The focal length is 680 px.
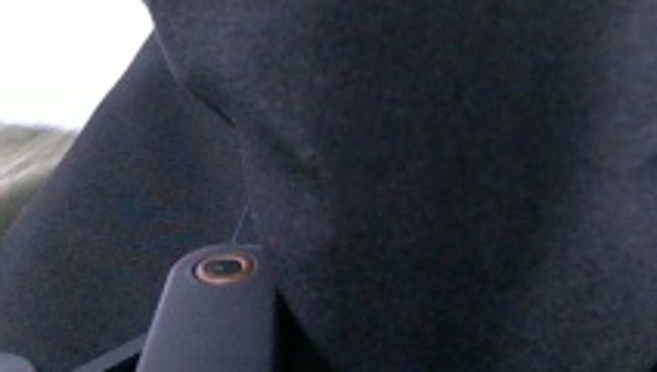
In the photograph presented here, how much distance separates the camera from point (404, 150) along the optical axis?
64 millimetres

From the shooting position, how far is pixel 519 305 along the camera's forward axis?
0.215ft

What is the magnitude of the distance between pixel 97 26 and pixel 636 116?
0.215 meters

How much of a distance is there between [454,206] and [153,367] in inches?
1.30

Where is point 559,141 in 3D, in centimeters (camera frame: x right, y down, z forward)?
(2.2, -0.4, 6.1)

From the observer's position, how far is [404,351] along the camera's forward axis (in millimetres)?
71

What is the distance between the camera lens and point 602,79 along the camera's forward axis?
0.059m

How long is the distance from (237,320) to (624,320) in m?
0.040

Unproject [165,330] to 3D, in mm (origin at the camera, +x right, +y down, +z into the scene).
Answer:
(-17, 15, 73)

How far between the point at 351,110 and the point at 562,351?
0.105 feet

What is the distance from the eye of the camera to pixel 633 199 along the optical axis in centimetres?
6.2

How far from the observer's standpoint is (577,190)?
0.062m

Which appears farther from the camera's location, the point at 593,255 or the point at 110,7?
the point at 110,7

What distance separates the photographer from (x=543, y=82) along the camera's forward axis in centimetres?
6.0

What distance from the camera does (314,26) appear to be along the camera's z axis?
0.205 ft

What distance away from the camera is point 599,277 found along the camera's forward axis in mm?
64

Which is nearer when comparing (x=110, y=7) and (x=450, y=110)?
(x=450, y=110)

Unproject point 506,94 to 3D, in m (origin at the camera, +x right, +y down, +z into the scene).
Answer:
(0.017, -0.008, 0.061)

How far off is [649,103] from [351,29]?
0.028m
